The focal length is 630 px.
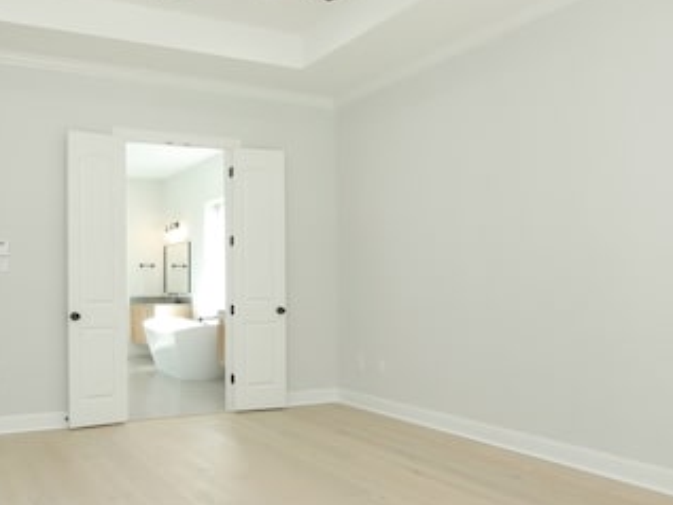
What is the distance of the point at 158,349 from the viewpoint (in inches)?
288

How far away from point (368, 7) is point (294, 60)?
2.76ft

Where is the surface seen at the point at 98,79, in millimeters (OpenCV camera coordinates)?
(-1889, -1377, 4776)

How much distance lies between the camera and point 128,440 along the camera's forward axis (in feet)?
13.7

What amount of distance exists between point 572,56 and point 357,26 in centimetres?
139

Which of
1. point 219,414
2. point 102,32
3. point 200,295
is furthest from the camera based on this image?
point 200,295

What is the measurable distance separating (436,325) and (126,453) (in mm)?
2463

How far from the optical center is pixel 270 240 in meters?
5.51

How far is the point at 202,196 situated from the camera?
28.8 ft

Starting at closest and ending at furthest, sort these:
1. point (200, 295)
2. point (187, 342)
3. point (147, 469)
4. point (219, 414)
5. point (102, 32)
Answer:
point (147, 469) < point (102, 32) < point (219, 414) < point (187, 342) < point (200, 295)

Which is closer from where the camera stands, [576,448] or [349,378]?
[576,448]

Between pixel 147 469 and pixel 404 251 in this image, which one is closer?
pixel 147 469

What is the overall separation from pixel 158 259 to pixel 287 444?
20.6 ft

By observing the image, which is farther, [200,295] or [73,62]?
[200,295]

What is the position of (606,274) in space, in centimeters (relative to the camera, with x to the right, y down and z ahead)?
(147, 13, 392)

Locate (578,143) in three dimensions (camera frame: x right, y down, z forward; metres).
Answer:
(1.37, -0.64, 4.09)

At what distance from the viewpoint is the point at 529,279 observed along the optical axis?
4333 mm

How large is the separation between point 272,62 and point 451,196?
1717 millimetres

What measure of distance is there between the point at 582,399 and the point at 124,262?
3291mm

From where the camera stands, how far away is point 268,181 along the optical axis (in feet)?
18.1

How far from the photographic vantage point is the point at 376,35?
4.59 m

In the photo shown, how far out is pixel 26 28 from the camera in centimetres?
396

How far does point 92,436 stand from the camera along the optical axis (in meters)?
4.23
